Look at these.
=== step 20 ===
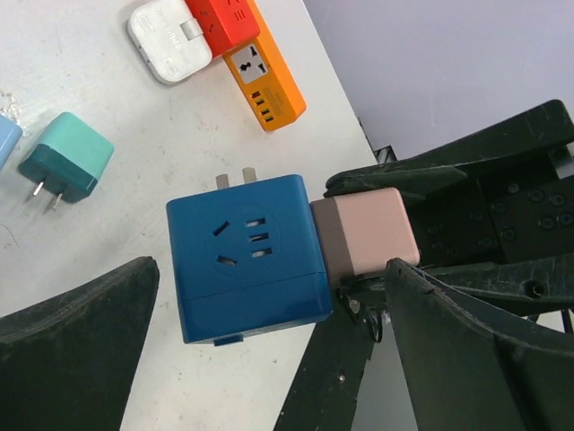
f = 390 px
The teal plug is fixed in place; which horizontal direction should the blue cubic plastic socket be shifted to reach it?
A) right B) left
B
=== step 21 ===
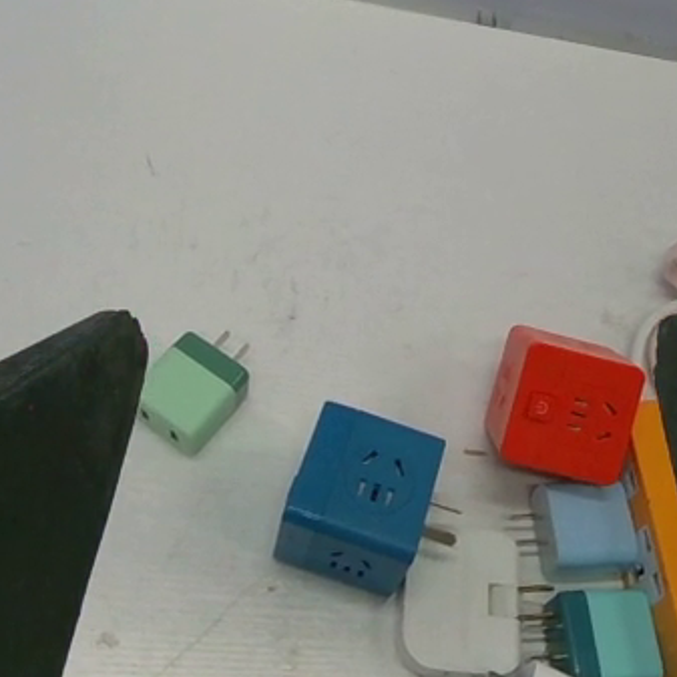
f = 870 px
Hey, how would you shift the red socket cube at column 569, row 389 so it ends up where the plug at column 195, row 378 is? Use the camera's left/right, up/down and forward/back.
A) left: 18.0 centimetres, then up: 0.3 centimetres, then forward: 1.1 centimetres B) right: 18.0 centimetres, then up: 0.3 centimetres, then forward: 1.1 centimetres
A
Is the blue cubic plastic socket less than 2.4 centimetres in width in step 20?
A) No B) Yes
A
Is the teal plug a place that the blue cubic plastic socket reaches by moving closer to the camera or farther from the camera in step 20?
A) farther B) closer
A
